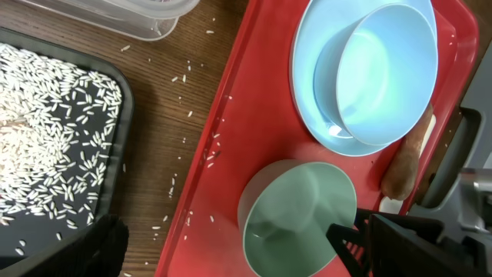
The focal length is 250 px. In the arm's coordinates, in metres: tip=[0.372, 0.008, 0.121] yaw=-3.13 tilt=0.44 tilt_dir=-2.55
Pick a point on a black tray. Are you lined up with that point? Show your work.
Black tray: pixel (34, 229)
Going straight down, the gripper lands at: (188, 146)
Gap right in the image ~ -0.117 m
Gap up in the image ~ -0.055 m
Image right, in the arm's axes = (cos(yaw), sin(yaw)) = (cos(-3.13), sin(-3.13)) = (-1.000, -0.012)
Image up, in the arm's axes = (-sin(yaw), cos(yaw)) = (0.012, -1.000)
Move = gap right * image right + gap up * image up = -0.117 * (-1.000, -0.012) + (-0.055) * (0.012, -1.000) = (0.116, 0.056) m
New position = tip + move = (0.372, 0.008) + (0.116, 0.056) = (0.488, 0.064) m
Length of the move = sqrt(0.116**2 + 0.056**2) = 0.129 m
Lined up (within 0.02 m)? 0.129 >= 0.02, so no
